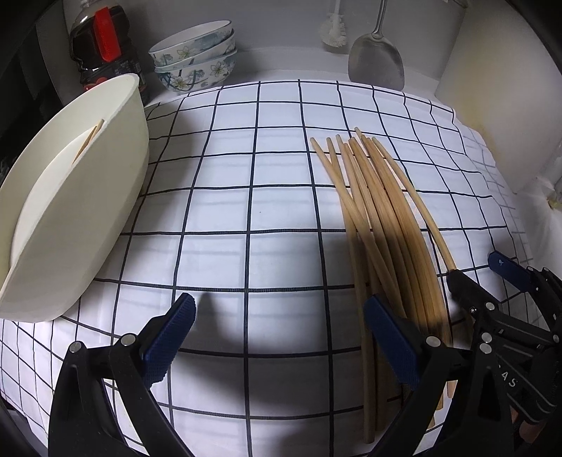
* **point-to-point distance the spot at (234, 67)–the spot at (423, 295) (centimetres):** 39.4
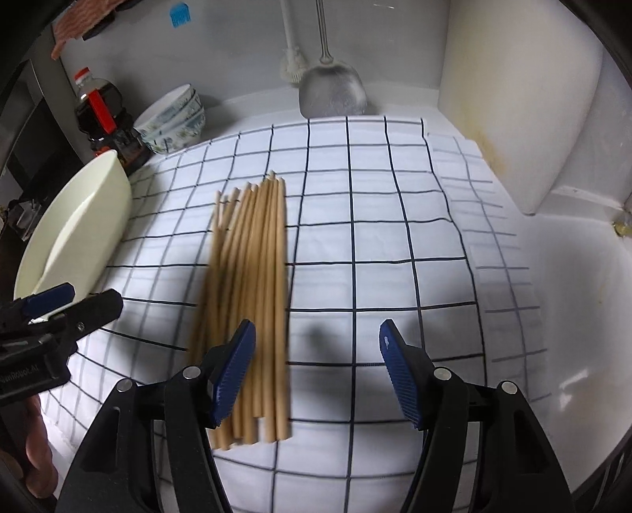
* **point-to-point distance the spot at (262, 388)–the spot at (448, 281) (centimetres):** 15.3
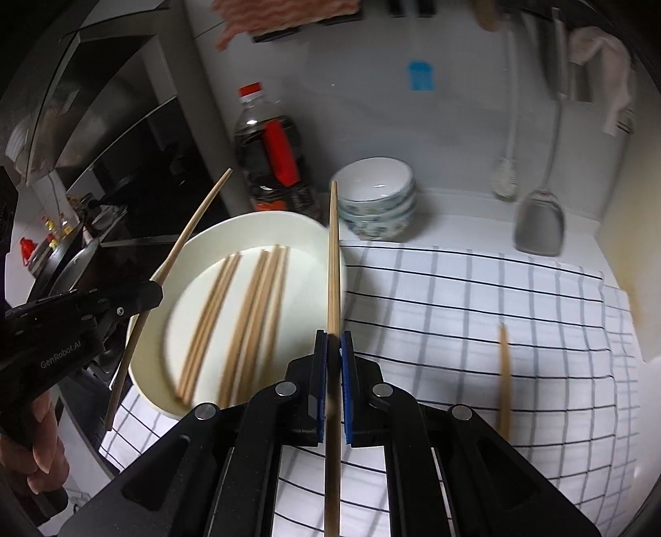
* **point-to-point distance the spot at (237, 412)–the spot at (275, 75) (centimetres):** 42.9
